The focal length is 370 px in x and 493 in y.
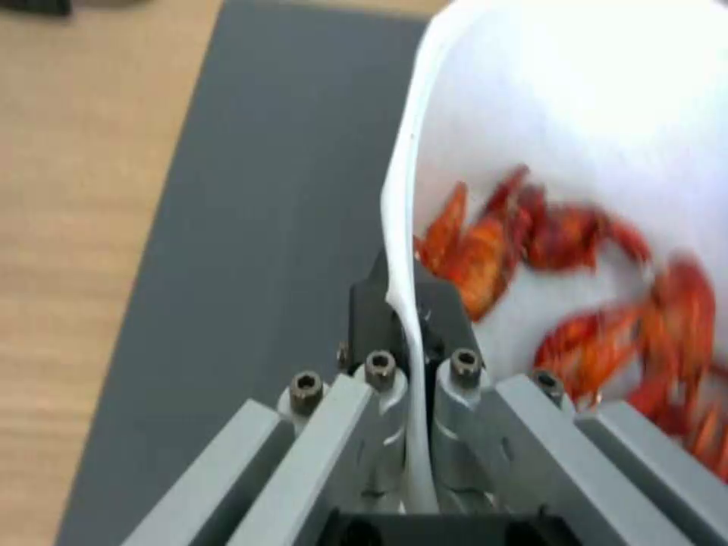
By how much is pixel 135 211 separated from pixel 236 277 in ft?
0.240

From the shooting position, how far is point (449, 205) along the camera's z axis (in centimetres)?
20.2

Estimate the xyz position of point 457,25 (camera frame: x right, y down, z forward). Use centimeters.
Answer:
(3.9, -7.6, 14.9)

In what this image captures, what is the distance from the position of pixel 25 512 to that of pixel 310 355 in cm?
12.7

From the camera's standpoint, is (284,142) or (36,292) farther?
(284,142)

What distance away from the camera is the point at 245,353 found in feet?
0.619

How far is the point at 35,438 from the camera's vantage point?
6.41 inches

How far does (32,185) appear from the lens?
0.725ft

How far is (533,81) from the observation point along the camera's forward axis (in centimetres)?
19.3

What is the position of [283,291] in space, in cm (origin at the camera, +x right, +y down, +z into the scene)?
(-4.4, 0.7, 20.6)

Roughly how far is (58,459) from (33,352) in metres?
0.047

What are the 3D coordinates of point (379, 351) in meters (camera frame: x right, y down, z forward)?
(0.005, 0.016, 0.103)

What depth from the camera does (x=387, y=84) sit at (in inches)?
11.39

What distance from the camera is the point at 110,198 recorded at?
0.222 m

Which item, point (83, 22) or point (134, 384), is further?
point (83, 22)

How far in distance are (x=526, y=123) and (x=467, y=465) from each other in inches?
6.22

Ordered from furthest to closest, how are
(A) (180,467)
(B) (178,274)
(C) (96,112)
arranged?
(C) (96,112)
(B) (178,274)
(A) (180,467)

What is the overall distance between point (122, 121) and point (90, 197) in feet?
0.172

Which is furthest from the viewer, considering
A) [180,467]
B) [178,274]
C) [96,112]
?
[96,112]

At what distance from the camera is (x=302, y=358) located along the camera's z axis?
191 millimetres

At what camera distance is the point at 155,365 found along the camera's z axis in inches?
7.13

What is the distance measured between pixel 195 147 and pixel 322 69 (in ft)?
0.357
